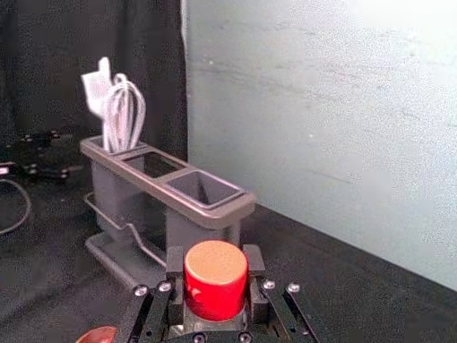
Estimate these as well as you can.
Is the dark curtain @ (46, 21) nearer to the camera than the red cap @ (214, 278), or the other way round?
It looks like the red cap is nearer.
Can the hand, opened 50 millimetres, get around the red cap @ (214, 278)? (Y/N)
Y
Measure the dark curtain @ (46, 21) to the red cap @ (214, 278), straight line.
My estimate is 89.5 centimetres.
